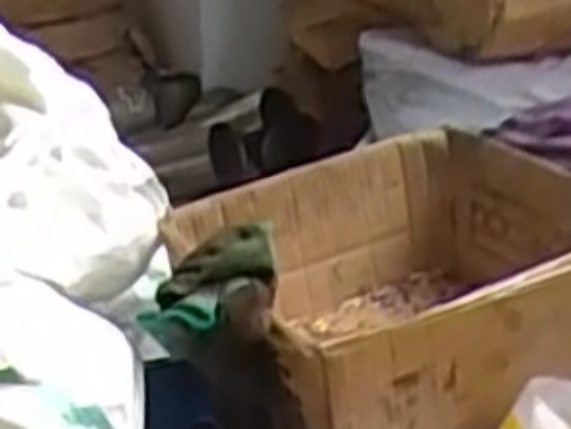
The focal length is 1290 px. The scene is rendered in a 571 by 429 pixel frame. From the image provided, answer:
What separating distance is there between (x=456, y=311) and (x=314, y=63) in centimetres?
84.3

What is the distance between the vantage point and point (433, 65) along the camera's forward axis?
144.9cm

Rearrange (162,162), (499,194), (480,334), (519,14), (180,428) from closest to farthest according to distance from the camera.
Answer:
(480,334) < (180,428) < (499,194) < (519,14) < (162,162)

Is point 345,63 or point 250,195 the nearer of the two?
point 250,195

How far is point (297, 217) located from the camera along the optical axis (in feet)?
3.66

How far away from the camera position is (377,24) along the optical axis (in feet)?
5.24

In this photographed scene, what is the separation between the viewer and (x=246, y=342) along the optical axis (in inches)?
37.07

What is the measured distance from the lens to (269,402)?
0.95 m

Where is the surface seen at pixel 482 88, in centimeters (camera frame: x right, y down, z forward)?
(21.4, -13.7, 141.0)

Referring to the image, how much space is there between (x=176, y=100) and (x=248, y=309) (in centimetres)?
98.8

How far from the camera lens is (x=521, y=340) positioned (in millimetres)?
915

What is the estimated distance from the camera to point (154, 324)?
93.1 cm

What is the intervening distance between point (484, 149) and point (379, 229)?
0.12 m

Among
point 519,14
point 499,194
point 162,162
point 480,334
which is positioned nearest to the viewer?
point 480,334

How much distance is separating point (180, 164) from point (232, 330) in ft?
2.09

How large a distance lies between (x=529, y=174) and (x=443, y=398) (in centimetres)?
25.1

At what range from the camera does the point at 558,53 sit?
141.8 centimetres

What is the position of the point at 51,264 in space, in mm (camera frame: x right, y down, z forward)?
(-183, 39, 1003)

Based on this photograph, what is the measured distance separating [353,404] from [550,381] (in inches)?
5.55

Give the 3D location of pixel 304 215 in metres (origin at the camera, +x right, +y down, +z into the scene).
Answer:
(0.017, 0.001, 1.117)

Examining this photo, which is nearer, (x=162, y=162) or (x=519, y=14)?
(x=519, y=14)

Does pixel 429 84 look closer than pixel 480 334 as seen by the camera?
No

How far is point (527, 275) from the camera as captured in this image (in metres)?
0.91
